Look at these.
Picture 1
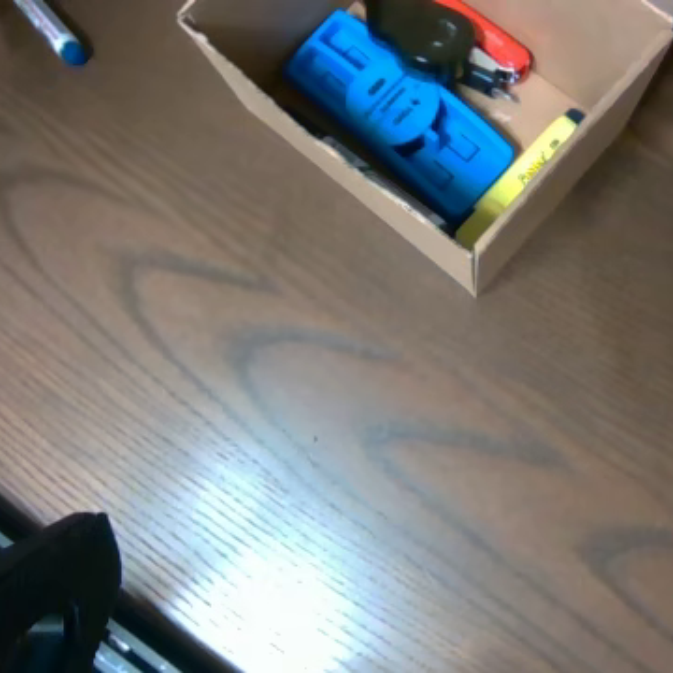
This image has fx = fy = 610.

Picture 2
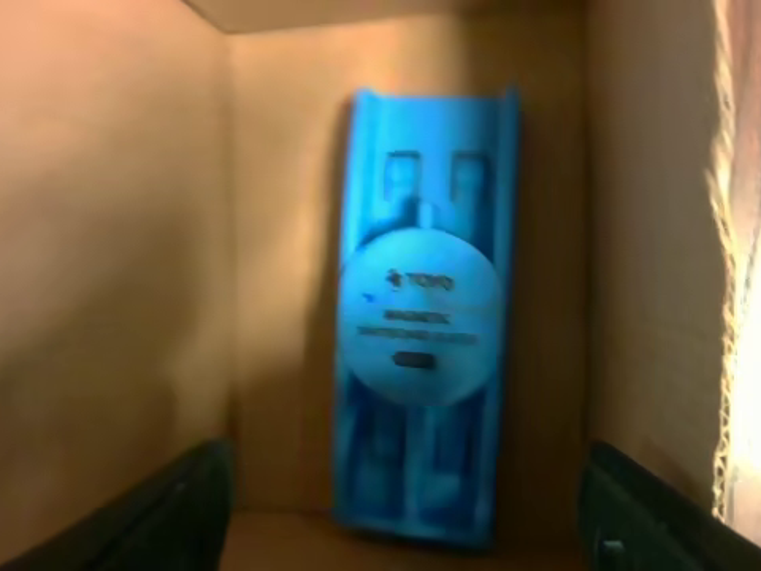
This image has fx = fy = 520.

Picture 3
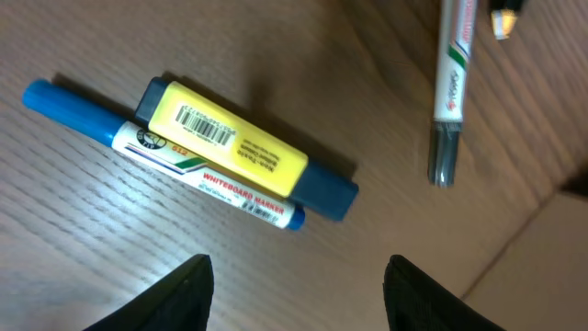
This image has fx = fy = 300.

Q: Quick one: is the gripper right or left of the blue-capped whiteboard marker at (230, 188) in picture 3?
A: right
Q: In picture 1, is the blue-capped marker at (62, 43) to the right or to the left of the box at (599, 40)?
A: left
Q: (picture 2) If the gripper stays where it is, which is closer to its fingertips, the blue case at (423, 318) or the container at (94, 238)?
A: blue case
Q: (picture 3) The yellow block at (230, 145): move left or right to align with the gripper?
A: right
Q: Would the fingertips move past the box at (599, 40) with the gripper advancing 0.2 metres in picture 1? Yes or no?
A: no
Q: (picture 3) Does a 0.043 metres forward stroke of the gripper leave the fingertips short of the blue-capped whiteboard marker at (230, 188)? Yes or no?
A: yes
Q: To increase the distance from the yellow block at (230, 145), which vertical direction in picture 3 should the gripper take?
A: down
